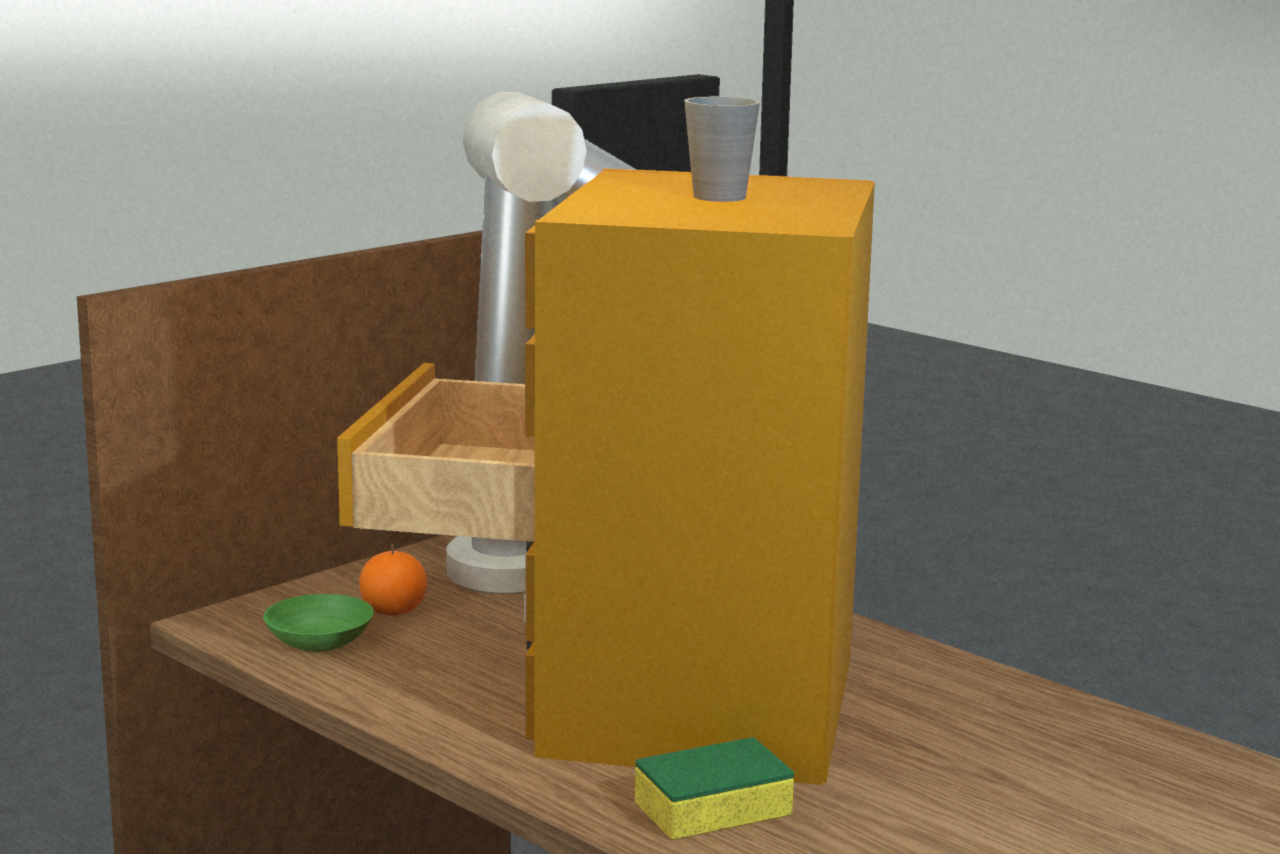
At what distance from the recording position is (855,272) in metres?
1.622

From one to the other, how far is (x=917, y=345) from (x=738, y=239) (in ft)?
17.696

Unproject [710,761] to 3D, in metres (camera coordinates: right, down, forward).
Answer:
(0.060, 0.282, 1.638)

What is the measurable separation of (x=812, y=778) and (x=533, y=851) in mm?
1751

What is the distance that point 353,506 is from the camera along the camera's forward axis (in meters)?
1.711

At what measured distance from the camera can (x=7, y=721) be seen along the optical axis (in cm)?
381.4

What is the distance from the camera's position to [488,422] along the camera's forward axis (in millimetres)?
1937

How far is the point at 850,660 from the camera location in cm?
195.1

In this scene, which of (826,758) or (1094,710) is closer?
(826,758)

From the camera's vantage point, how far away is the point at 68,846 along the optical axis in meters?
3.342

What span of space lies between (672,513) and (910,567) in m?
3.159

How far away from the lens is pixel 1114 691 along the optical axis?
4039 millimetres

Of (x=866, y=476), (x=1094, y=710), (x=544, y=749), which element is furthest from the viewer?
(x=866, y=476)

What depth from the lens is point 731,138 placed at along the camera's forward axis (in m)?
1.681

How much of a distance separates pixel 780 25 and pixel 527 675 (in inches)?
135.14

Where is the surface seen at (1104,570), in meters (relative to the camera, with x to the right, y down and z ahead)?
(1.132, 0.350, 4.728)

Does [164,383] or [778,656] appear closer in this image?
[778,656]
